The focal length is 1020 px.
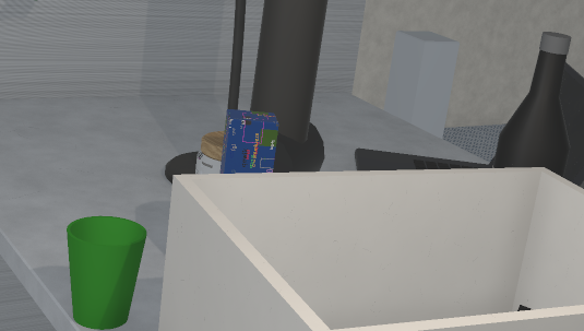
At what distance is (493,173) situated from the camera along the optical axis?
3.315 ft

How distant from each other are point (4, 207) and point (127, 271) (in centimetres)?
33.1

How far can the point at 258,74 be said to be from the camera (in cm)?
115.0

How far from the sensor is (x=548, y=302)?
40.49 inches

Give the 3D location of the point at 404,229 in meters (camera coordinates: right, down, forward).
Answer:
(0.109, 0.063, 0.989)

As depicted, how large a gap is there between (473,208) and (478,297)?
10.6 cm

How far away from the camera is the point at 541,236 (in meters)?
1.04

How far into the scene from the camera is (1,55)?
5.280 feet

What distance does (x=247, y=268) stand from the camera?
0.73 metres

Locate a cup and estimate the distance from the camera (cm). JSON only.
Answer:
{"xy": [104, 269], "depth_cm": 93.2}

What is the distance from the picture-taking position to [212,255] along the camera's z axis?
2.621ft

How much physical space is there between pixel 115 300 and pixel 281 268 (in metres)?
0.16

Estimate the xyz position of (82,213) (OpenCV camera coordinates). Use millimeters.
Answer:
(-248, 57, 1225)

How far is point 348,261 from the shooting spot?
0.97 meters
